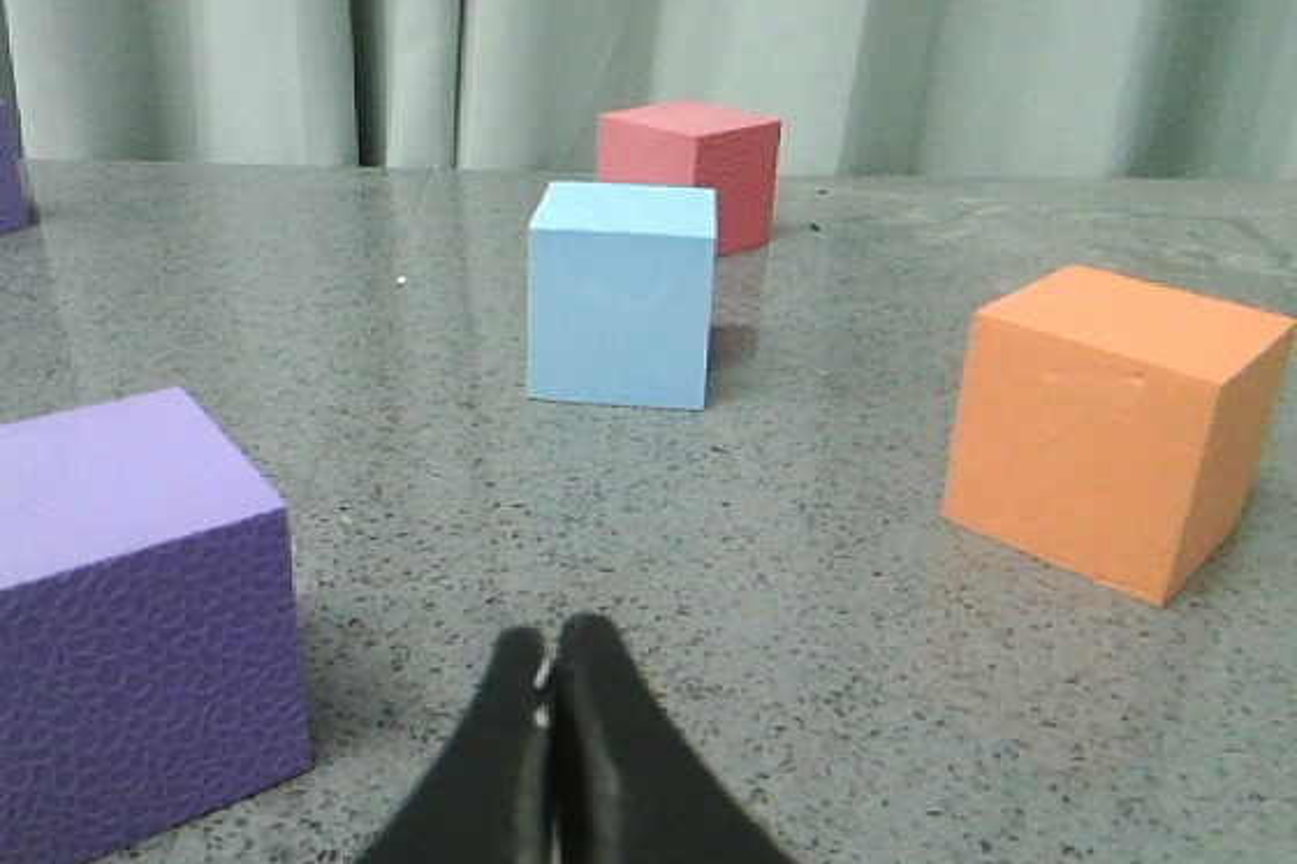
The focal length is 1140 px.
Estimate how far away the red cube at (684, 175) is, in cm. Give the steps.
True size: about 8.6 cm
Opposite edges: (597, 163), (776, 188)
Apparent size = sqrt((776 - 597)^2 + (188 - 163)^2) = 181 px
Depth = focal length * true size / apparent size = 1140 * 8.6 / 181 = 54.2 cm
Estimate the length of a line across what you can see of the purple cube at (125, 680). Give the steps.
True size: about 8.3 cm
Opposite edges: (53, 415), (166, 828)
Apparent size = sqrt((166 - 53)^2 + (828 - 415)^2) = 428 px
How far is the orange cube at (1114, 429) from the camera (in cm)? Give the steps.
True size: about 7.9 cm
Opposite edges: (963, 385), (1256, 471)
Apparent size = sqrt((1256 - 963)^2 + (471 - 385)^2) = 305 px
Depth = focal length * true size / apparent size = 1140 * 7.9 / 305 = 29.5 cm
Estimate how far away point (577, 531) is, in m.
0.311
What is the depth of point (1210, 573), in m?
0.298
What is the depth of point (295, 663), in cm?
21.5
